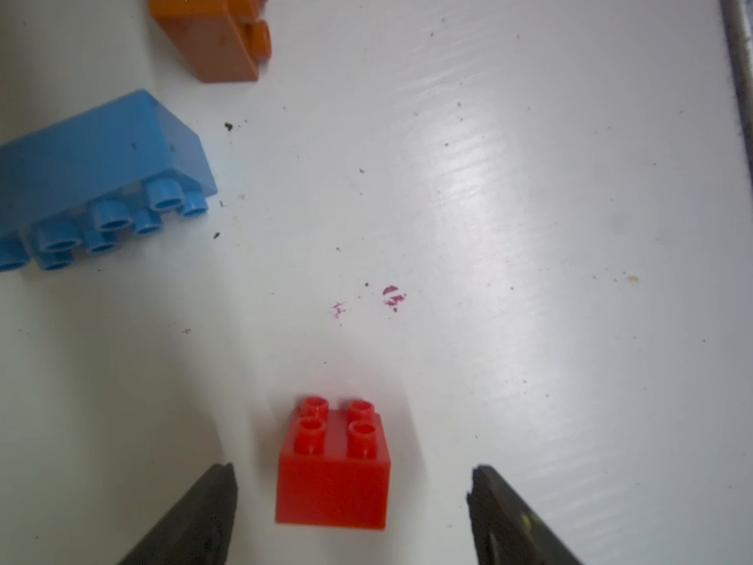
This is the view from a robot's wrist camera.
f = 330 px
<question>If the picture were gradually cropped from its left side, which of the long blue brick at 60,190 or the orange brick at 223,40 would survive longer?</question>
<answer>the orange brick</answer>
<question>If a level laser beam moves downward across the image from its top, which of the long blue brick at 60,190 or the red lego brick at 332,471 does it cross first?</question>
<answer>the long blue brick</answer>
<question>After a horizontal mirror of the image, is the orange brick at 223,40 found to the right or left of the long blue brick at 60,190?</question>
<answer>left</answer>
